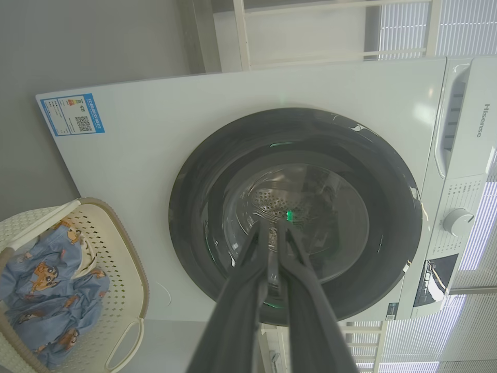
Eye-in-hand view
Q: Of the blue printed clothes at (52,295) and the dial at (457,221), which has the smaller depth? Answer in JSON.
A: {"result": "blue printed clothes"}
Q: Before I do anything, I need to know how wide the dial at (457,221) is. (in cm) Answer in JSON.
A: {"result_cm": 5.3}
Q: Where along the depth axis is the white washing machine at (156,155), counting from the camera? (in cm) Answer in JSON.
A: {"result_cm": 47.2}
